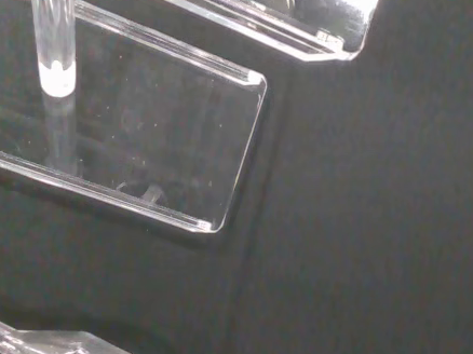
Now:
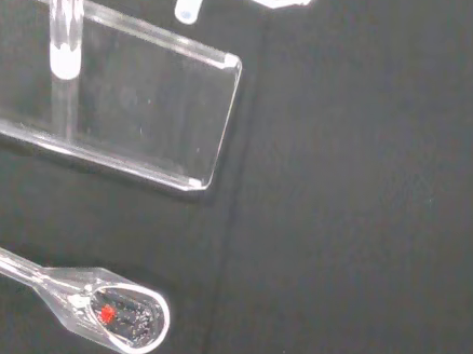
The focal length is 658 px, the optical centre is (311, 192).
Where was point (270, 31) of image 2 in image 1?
hidden
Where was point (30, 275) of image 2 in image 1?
[0, 340]
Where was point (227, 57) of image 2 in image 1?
[250, 74]
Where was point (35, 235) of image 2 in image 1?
[11, 286]
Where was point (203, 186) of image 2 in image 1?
[214, 229]
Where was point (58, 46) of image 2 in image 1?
[48, 65]
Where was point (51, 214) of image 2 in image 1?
[32, 259]
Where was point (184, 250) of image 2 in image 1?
[186, 306]
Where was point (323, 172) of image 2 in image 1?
[355, 212]
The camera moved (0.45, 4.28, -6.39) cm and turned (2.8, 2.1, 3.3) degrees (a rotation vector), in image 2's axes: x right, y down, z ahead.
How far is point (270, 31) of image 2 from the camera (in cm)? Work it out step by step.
Match in image 1: hidden, so can't triangulate
Estimated depth: about 46.3 cm
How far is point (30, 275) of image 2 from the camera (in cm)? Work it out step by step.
Match in image 1: (0, 340)
Lens distortion: small
Corrected for the turn = (0, 340) rotated by (-2.8, -2.1, -3.3) degrees = (-24, 396)
Disparity in y = 396 - 275 = 121 px
Pixels from centre = 396 - 192 = 204 px
Depth = (focal length * move down - pixels from centre * move ahead) / disparity = (658 * 4.28 - 204 * (-6.39)) / 121 = (2816.24 - (-1303.56)) / 121 = 4119.8 / 121 = 34.0 cm
